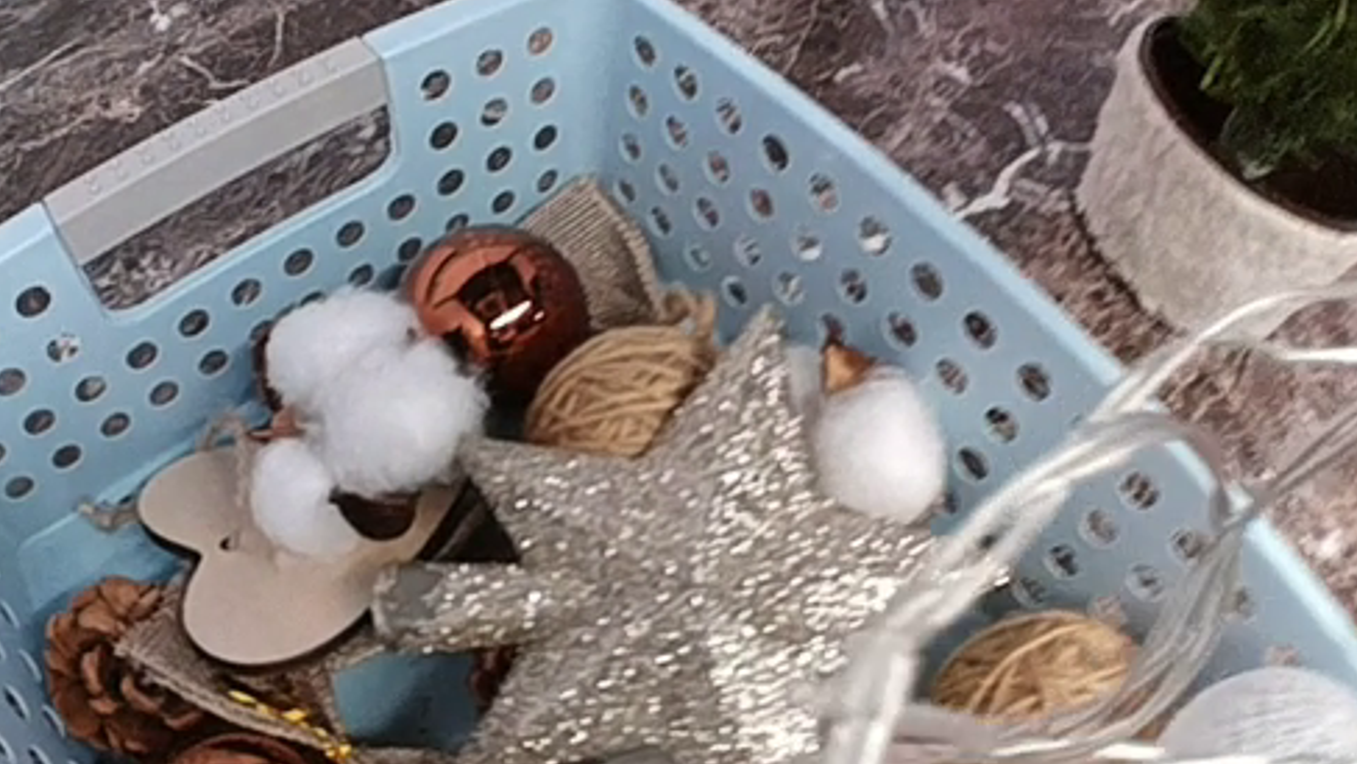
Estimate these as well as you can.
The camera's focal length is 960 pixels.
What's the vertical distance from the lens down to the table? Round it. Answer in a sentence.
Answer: It's 21 centimeters up.
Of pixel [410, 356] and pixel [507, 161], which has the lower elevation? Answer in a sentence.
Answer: It's pixel [507, 161].
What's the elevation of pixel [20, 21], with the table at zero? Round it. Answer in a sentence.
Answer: It's 0 centimeters up.
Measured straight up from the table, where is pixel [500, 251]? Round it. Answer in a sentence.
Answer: It's 5 centimeters up.
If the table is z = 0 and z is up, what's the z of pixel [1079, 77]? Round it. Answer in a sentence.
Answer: Its height is 0 centimeters.
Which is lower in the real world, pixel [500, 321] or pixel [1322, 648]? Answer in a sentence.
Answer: Pixel [500, 321] is lower.
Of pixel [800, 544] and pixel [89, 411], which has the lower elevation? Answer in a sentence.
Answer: Pixel [89, 411] is lower.
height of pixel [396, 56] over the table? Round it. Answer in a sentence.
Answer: It's 8 centimeters up.
